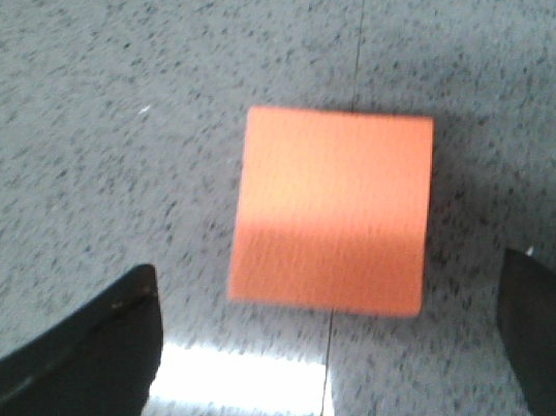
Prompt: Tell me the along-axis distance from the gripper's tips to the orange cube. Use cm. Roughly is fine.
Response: 5 cm

